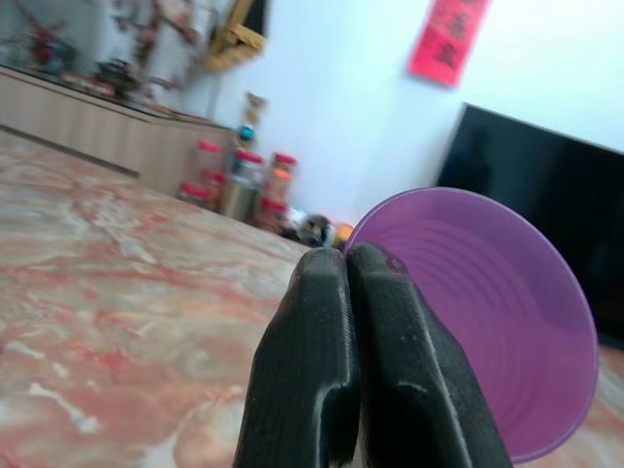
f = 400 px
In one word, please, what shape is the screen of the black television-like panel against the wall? Rectangular
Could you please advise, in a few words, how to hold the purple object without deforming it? Grip the rim gently.
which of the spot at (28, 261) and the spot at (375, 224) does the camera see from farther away the spot at (28, 261)
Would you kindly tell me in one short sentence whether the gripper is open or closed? The gripper is closed, with its fingers together at the tips.
